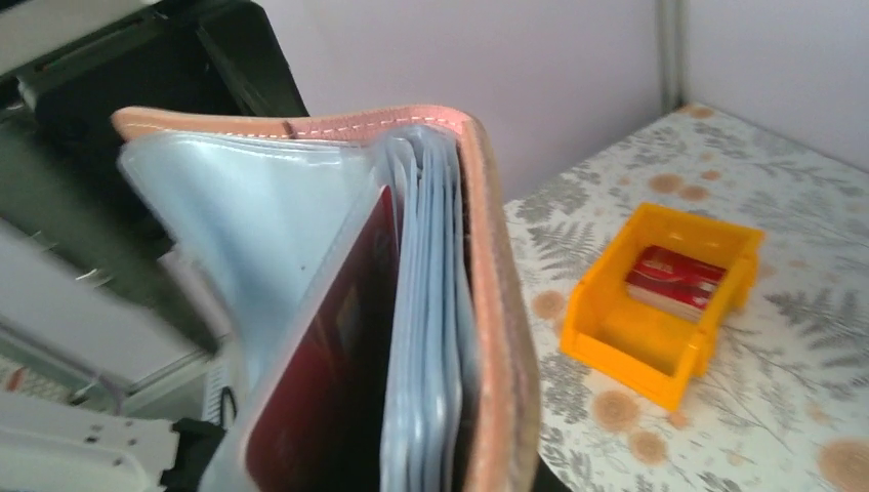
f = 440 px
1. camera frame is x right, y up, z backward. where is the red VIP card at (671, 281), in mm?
(242, -32, -450)
